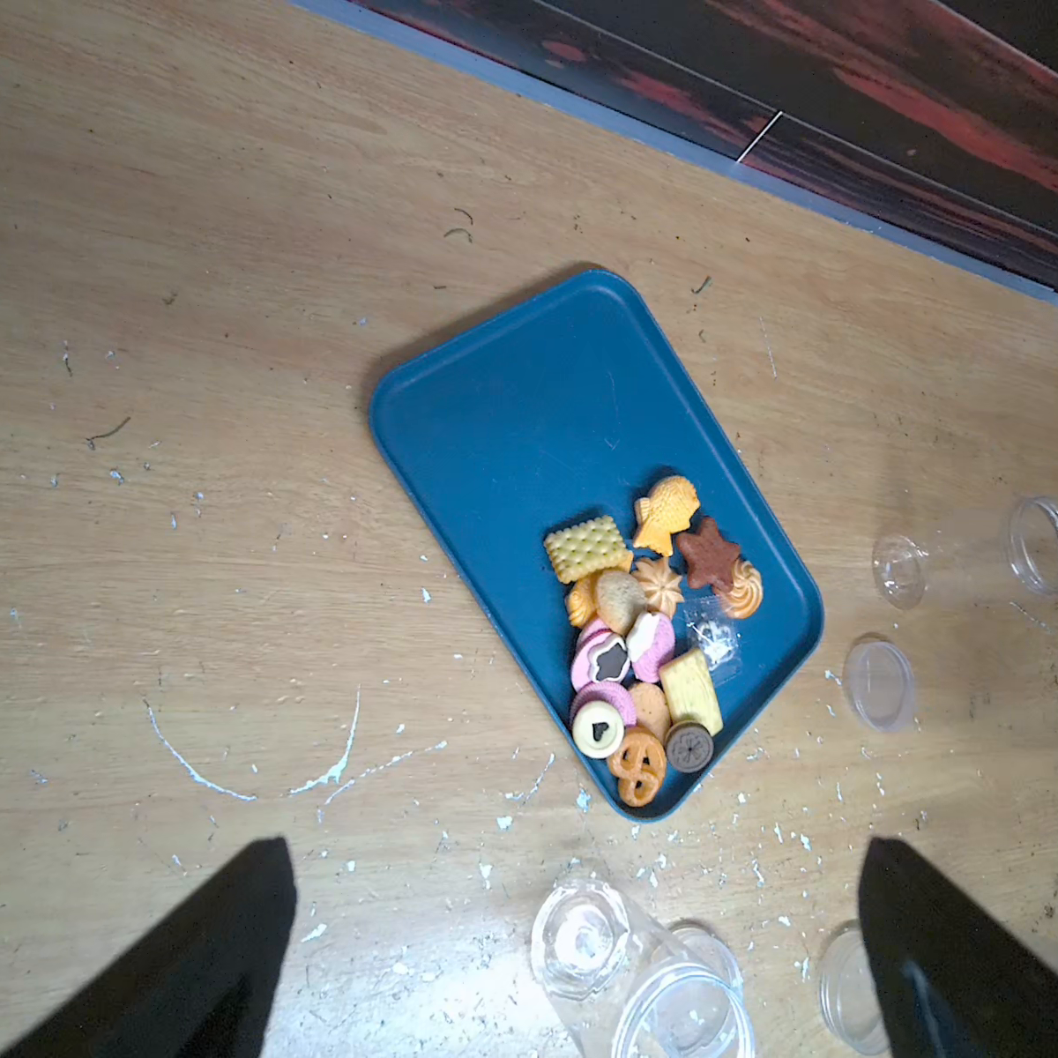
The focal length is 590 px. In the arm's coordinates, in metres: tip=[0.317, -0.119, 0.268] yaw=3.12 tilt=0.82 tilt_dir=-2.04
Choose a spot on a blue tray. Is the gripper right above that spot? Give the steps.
Blue tray: pixel (537, 420)
Where the gripper would land: (371, 750)
Gap right in the image ≈ 0.092 m
Gap up in the image ≈ 0.193 m
Image right, in the arm's axes = (cos(yaw), sin(yaw)) = (cos(3.12), sin(3.12)) = (-1.000, 0.022)
Image up, in the arm's axes = (-sin(yaw), cos(yaw)) = (-0.022, -1.000)
Move = gap right · image right + gap up · image up = 0.092 · (-1.000, 0.022) + 0.193 · (-0.022, -1.000) = (-0.096, -0.191) m
New position = tip + move = (0.317, -0.119) + (-0.096, -0.191) = (0.221, -0.310) m
Length of the move = √((-0.096)² + (-0.191)²) = 0.214 m
Lined up (within 0.02 m)? 0.214 ≥ 0.02, so no
